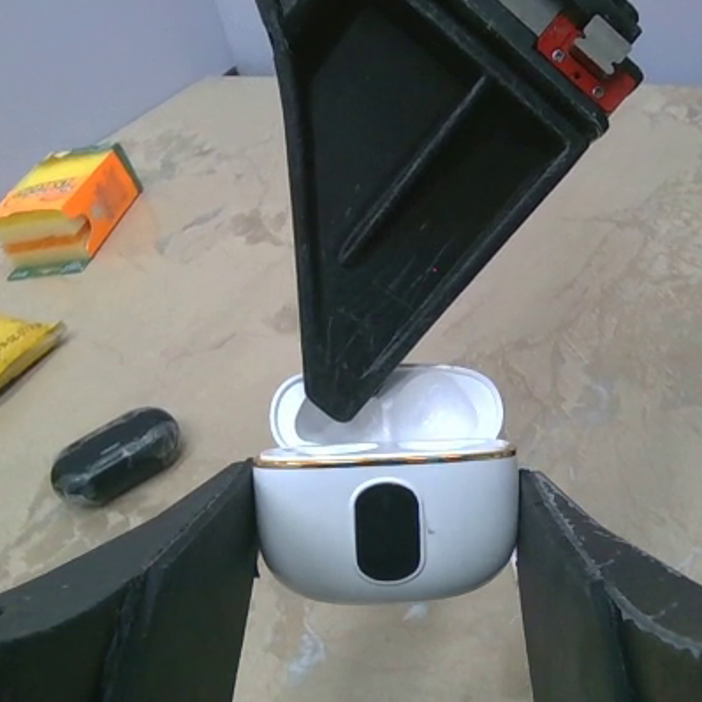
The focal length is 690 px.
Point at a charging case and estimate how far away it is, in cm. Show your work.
Pixel: (387, 507)
Edge pixels: (255, 497), (518, 475)
Span in pixels = sqrt((518 - 255)^2 + (497 - 475)^2) = 264 px
True span ≈ 5.2 cm
Depth = focal length * true span / span in pixels = 690 * 5.2 / 264 = 13.6 cm
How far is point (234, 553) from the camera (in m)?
0.123
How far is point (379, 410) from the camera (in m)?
0.154
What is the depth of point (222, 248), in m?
0.521
